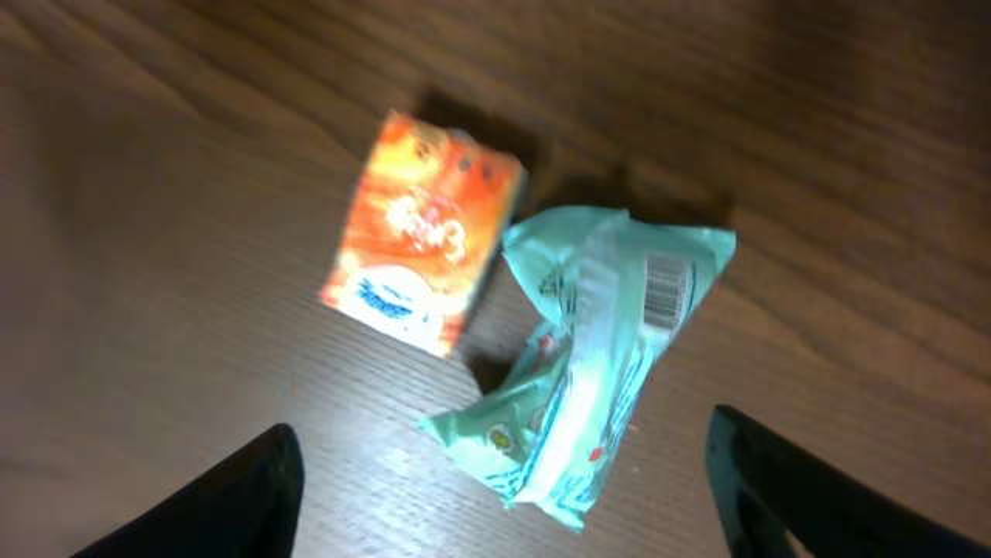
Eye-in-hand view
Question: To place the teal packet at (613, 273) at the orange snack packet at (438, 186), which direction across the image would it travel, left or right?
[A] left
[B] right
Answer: A

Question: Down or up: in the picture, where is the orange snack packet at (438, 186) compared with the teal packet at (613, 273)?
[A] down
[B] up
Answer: B

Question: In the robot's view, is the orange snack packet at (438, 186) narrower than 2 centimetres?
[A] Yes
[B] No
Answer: B

